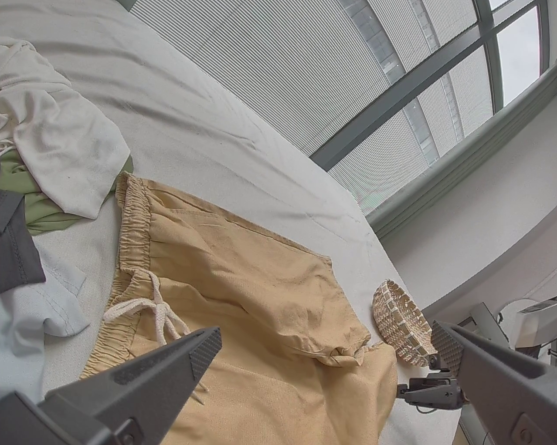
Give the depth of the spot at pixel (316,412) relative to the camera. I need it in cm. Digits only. 24
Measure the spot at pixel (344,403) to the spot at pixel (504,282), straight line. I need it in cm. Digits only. 270
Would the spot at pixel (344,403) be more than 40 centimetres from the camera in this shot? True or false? False.
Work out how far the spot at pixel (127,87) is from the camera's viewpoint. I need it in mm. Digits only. 370
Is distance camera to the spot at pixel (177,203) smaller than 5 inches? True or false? False.
